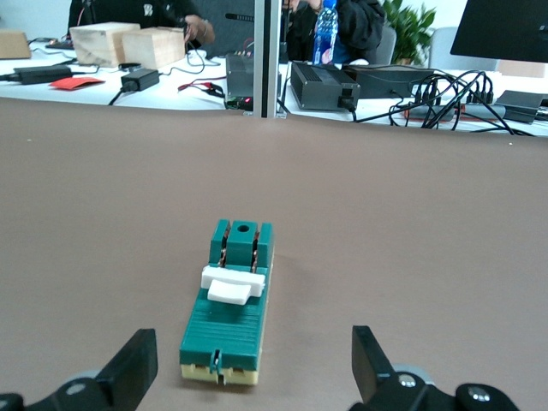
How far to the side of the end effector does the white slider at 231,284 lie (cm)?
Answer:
The off-center distance of the white slider at 231,284 from the gripper centerline is 1.6 cm left.
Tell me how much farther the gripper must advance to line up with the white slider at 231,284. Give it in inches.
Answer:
Looking down the gripper's axis, the fingertips are behind the white slider at 231,284 by 1.3 in.
